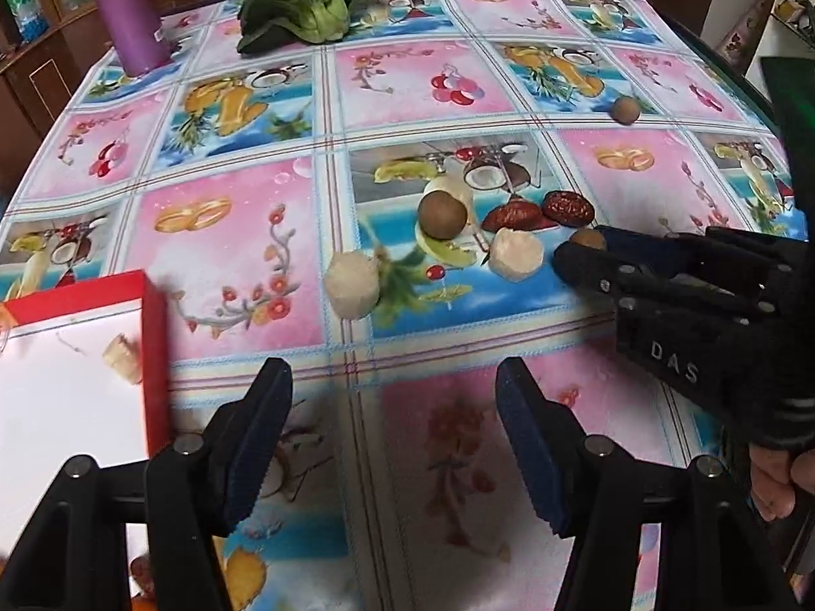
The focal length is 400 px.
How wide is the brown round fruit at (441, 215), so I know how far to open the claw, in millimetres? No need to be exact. 25
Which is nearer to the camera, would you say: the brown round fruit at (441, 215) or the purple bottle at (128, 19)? brown round fruit
